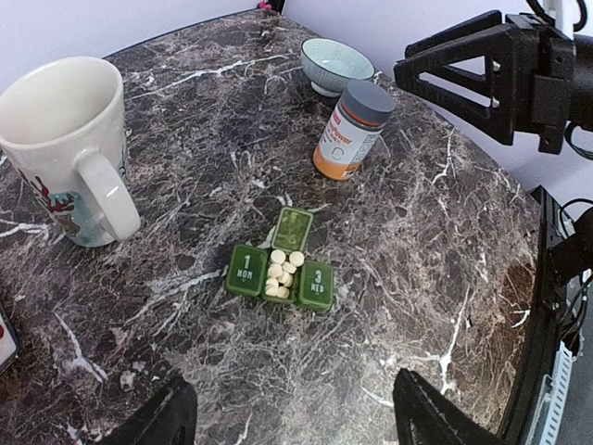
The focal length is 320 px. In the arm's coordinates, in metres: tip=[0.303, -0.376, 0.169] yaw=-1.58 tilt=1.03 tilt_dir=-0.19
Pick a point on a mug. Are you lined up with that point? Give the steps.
Mug: pixel (72, 184)
Going straight down, the gripper lands at: (240, 402)
Offset right in the image ≈ -0.126 m
Offset up in the image ≈ 0.107 m
Image right, in the arm's axes = (cos(yaw), sin(yaw)) = (cos(-1.58), sin(-1.58)) = (-0.009, -1.000)
Image up, in the arm's axes = (-sin(yaw), cos(yaw)) = (1.000, -0.009)
Move = offset right × image right + offset up × image up = -0.126 × (-0.009, -1.000) + 0.107 × (1.000, -0.009) = (0.108, 0.125) m
Goal = tip + move = (0.303, -0.376) + (0.108, 0.125) = (0.411, -0.251) m
Length of the move = √(0.108² + 0.125²) = 0.165 m
Lined up (within 0.02 m)? 0.165 ≥ 0.02, so no
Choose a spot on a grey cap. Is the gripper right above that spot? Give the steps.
Grey cap: pixel (365, 99)
Going straight down, the gripper lands at: (240, 402)
Offset right in the image ≈ 0.084 m
Offset up in the image ≈ 0.239 m
Image right, in the arm's axes = (cos(yaw), sin(yaw)) = (cos(-1.58), sin(-1.58)) = (-0.009, -1.000)
Image up, in the arm's axes = (-sin(yaw), cos(yaw)) = (1.000, -0.009)
Move = offset right × image right + offset up × image up = 0.084 × (-0.009, -1.000) + 0.239 × (1.000, -0.009) = (0.238, -0.086) m
Goal = tip + move = (0.303, -0.376) + (0.238, -0.086) = (0.541, -0.462) m
Length of the move = √(0.238² + (-0.086)²) = 0.253 m
Lined up (within 0.02 m)? 0.253 ≥ 0.02, so no
